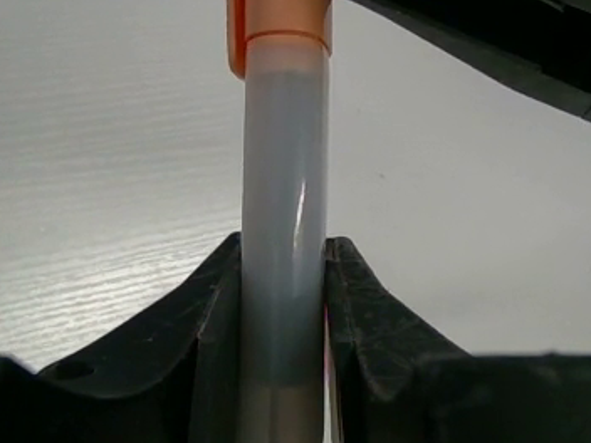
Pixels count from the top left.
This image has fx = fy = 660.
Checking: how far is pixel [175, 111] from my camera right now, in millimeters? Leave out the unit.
332
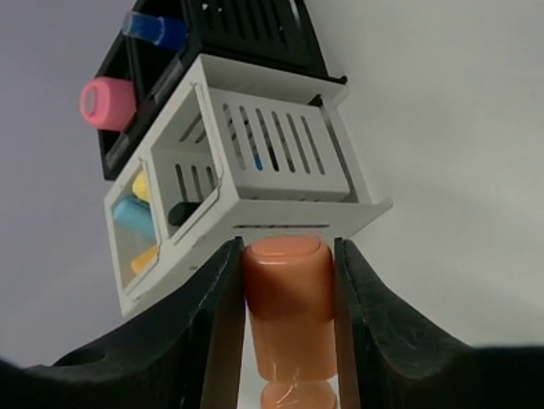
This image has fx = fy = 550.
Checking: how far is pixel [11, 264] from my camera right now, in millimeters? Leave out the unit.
623
